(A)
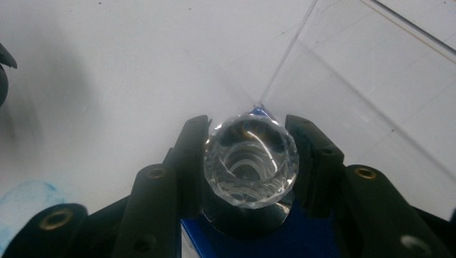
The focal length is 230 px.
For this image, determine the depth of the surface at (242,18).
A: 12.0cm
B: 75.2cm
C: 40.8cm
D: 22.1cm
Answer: D: 22.1cm
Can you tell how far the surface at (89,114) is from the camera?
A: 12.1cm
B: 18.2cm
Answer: B: 18.2cm
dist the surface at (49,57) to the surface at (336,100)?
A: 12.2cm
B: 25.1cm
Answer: B: 25.1cm
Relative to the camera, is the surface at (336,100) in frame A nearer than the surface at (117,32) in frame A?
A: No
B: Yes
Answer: B: Yes
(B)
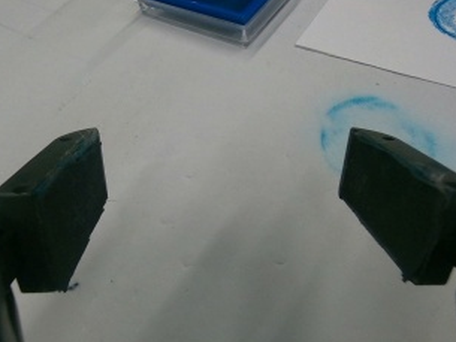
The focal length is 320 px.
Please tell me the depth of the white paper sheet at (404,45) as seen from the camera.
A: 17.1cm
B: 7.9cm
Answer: A: 17.1cm
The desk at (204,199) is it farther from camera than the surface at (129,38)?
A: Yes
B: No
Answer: B: No
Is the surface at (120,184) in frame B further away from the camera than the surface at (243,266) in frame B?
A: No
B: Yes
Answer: B: Yes
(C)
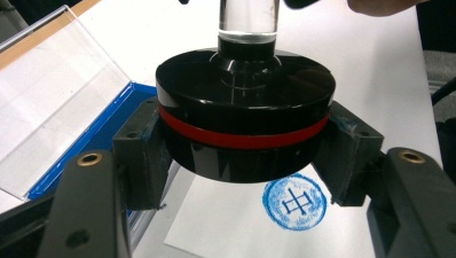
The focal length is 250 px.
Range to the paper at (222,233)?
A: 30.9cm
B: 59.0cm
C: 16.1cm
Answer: C: 16.1cm
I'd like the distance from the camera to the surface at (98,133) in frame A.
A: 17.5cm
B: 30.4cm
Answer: A: 17.5cm
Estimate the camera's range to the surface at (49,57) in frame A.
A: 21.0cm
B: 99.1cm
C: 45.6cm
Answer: A: 21.0cm
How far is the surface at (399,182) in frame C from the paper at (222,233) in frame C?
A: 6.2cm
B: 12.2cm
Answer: B: 12.2cm
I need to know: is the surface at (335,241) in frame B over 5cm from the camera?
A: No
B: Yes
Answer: B: Yes
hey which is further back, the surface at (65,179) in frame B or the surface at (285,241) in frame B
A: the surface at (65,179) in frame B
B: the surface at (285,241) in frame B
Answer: B: the surface at (285,241) in frame B
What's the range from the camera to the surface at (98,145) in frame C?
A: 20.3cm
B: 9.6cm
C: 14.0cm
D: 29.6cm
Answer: A: 20.3cm
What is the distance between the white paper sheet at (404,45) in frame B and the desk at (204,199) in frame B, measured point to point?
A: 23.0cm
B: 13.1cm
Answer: B: 13.1cm
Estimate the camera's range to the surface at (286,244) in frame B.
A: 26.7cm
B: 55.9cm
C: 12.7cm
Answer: C: 12.7cm
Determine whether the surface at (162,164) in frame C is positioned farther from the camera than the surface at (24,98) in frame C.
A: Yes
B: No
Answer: B: No
